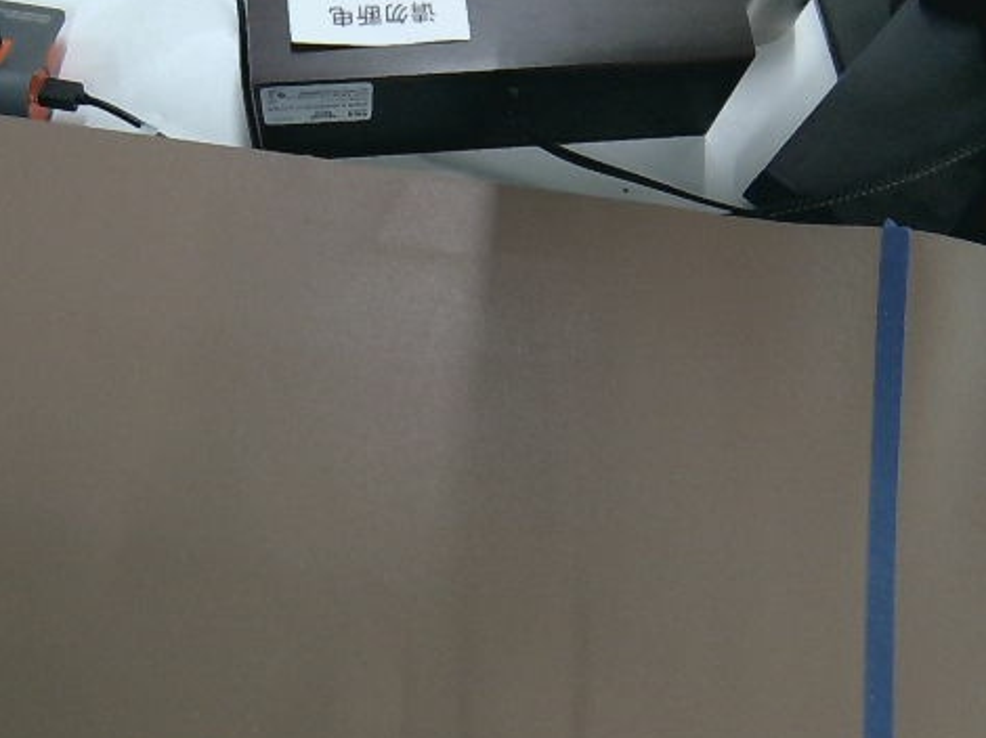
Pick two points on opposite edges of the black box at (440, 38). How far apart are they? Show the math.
Actual span ≈ 22.4 cm
Edges: (251, 46), (748, 26)
Span in the image = √((748 - 251)² + (46 - 26)²) = 497 px
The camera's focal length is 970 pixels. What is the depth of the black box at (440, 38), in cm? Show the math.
Distance from the camera = focal length × actual span / span in the image = 970 × 22.4 / 497 = 43.7 cm
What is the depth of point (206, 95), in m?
0.49
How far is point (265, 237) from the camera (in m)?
0.36
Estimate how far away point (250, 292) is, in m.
0.36
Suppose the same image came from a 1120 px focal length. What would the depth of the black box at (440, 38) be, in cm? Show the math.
Distance from the camera = focal length × actual span / span in the image = 1120 × 22.4 / 497 = 50.5 cm
